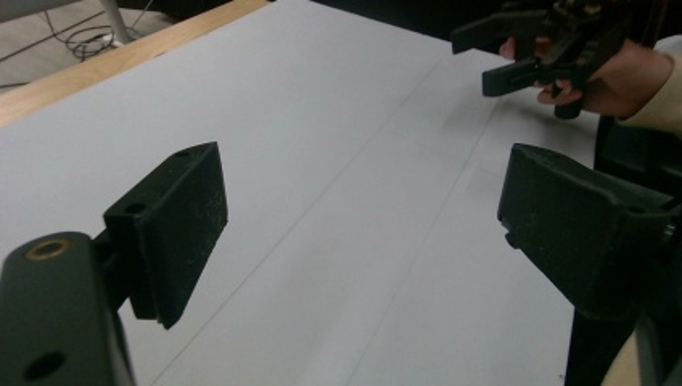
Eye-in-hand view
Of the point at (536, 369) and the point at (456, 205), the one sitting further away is the point at (456, 205).
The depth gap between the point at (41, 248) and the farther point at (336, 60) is 40 centimetres.
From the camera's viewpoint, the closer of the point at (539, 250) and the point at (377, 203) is the point at (539, 250).
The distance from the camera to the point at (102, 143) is 32 centimetres.
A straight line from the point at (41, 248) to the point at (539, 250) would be 11 centimetres long.
